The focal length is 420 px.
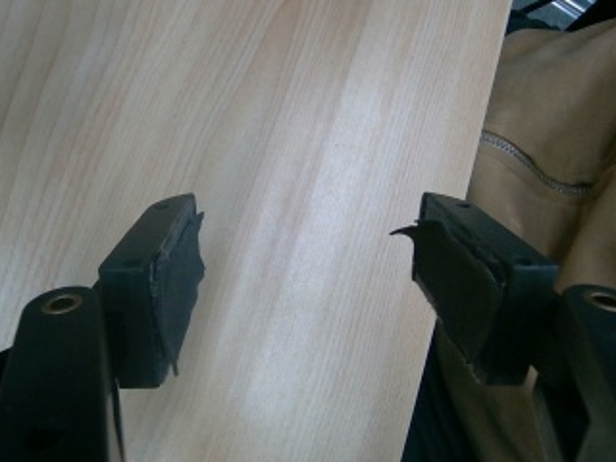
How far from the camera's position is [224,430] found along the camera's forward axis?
0.178m

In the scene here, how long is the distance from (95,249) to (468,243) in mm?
145

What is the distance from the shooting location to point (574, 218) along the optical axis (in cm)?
23.6

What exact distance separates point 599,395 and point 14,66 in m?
0.212

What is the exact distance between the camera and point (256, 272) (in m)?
0.189

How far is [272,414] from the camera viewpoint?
0.185 metres

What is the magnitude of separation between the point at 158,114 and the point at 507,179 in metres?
0.188

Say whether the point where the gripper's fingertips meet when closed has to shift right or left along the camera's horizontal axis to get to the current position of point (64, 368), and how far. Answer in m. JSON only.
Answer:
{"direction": "left", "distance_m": 0.032}

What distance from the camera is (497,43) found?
0.249m

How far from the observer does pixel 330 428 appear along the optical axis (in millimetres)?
193

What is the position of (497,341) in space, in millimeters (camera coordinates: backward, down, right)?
(-79, 20, 35)

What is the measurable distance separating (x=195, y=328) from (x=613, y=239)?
19.6 cm

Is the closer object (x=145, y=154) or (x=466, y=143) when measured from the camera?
(x=145, y=154)

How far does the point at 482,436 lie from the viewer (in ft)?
0.826

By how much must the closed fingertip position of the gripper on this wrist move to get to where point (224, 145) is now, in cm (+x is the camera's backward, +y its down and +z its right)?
(-8.2, -3.5, -3.6)

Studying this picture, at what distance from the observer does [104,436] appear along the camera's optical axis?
48 millimetres

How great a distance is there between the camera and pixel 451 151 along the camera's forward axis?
0.230 metres

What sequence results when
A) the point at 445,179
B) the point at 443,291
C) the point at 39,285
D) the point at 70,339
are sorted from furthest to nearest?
the point at 445,179 > the point at 39,285 > the point at 443,291 > the point at 70,339

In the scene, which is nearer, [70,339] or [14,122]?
[70,339]

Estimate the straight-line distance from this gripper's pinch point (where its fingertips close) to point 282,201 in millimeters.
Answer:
89

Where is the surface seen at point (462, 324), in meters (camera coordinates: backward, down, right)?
(-0.089, 0.019, 0.032)

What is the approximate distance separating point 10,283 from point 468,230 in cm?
16.7

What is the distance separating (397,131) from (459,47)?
0.067 metres

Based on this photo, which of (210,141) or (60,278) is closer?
(60,278)

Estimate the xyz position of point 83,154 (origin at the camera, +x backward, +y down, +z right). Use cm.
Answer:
(-17.0, -3.2, -9.5)

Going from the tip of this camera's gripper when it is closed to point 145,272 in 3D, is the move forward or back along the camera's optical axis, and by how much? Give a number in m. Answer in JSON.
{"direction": "back", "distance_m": 0.035}

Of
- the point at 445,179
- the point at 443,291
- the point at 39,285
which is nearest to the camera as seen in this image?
the point at 443,291
